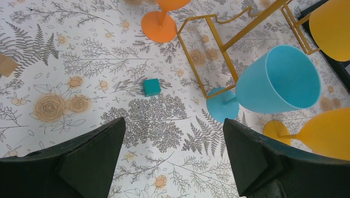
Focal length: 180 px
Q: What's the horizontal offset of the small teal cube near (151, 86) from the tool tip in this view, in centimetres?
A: left by 4.0 cm
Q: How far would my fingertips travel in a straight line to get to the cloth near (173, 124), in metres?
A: 0.180 m
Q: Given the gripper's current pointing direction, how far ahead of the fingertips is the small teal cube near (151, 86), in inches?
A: 5.3 in
